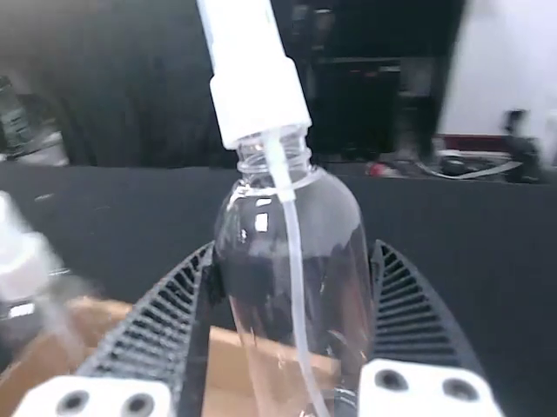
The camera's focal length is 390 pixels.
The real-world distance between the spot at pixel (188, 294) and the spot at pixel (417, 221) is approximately 261 millimeters.
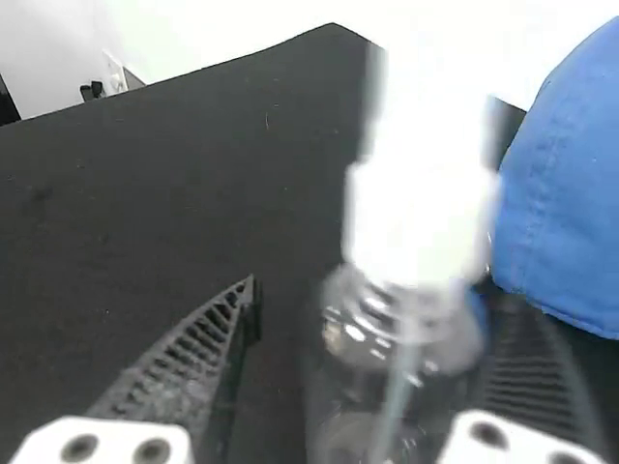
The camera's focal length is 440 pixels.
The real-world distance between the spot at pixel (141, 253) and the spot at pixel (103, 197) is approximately 56 millimeters.
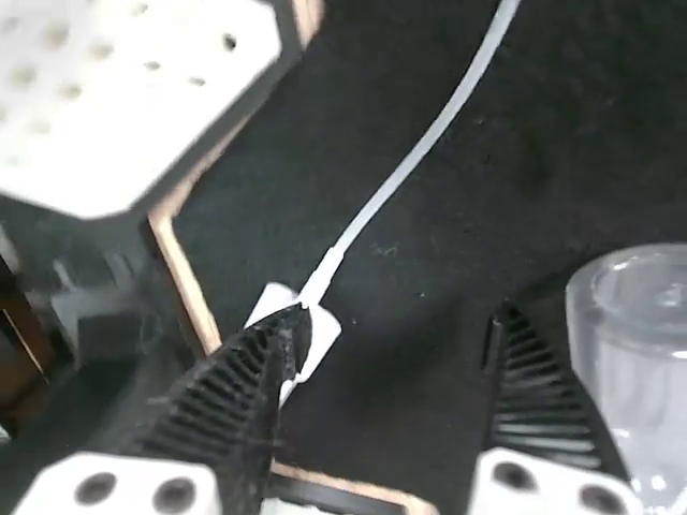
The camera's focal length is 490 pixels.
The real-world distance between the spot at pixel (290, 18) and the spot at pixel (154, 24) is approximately 28 millimeters.
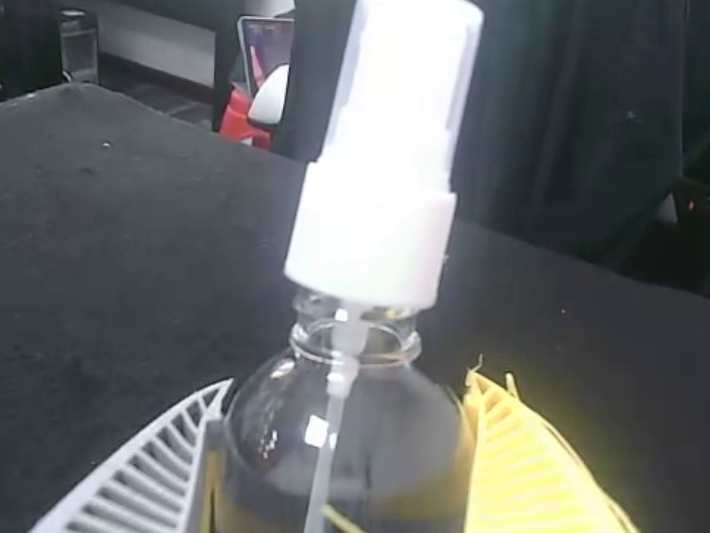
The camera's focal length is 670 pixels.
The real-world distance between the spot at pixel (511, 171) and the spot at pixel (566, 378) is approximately 291 millimeters.
